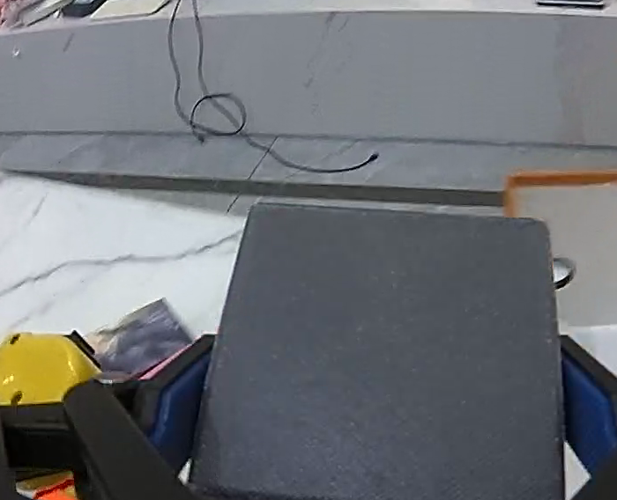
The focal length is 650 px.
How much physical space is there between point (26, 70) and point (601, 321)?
163.4 cm

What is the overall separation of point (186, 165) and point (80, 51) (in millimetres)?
418

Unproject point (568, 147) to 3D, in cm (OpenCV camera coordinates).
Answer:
(55.5, -21.6, 132.9)

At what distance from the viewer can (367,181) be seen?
133.4 cm

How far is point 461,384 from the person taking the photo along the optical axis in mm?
105

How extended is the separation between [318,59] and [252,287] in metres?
1.324

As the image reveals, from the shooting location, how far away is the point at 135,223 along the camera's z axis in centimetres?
56.2

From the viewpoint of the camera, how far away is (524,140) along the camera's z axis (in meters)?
1.353

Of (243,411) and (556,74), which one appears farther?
(556,74)

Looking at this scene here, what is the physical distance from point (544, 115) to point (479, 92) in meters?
0.146

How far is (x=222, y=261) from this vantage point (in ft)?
1.657

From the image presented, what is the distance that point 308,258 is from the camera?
0.122 metres

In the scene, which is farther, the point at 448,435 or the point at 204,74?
the point at 204,74

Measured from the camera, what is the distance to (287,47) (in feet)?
4.540

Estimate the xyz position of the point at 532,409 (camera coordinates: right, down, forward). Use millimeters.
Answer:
(35, 26, 101)

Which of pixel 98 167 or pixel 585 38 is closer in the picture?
pixel 585 38

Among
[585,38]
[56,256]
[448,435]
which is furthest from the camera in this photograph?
[585,38]

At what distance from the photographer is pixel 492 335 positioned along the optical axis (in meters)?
0.109

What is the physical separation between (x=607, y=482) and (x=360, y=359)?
0.165 feet

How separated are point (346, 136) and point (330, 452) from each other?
4.604 feet

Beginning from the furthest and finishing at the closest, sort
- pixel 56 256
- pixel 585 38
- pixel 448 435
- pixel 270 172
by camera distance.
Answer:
pixel 270 172 > pixel 585 38 > pixel 56 256 > pixel 448 435

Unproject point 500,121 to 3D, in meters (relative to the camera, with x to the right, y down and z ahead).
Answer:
(0.405, -0.272, 1.347)

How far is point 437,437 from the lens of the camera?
0.101 metres
